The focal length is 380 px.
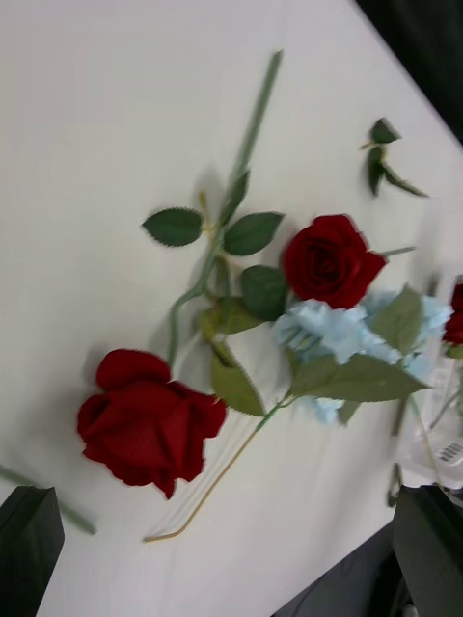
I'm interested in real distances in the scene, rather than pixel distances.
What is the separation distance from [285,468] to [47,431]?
0.990ft

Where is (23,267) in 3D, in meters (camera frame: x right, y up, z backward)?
(-0.116, 0.023, -0.212)

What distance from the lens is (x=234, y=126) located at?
0.950 feet

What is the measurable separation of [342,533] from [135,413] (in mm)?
571

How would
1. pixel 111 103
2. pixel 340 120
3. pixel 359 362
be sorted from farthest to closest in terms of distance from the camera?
pixel 340 120, pixel 359 362, pixel 111 103

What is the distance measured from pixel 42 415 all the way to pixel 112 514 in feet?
0.362

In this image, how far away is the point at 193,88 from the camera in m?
0.258

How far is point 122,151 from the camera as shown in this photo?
0.235 metres

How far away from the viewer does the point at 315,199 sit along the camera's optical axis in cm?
37.8

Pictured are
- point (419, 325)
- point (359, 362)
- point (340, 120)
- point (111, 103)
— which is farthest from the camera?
point (419, 325)

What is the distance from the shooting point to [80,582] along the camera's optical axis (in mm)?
286

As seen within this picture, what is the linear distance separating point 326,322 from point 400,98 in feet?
1.039

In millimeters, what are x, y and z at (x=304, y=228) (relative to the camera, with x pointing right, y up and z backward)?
(74, 80, -376)

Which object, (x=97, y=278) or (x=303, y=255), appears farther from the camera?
(x=303, y=255)

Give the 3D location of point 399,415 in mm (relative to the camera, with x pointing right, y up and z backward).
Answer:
(311, -195, -687)

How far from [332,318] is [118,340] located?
0.176 m

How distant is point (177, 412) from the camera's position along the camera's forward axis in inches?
9.29

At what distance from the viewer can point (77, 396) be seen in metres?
0.251

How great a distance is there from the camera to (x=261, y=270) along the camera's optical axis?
0.312 metres

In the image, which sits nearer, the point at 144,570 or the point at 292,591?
the point at 144,570

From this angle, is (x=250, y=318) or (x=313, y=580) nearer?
(x=250, y=318)

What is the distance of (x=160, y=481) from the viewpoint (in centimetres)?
23.3

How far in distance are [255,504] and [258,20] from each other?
464 mm
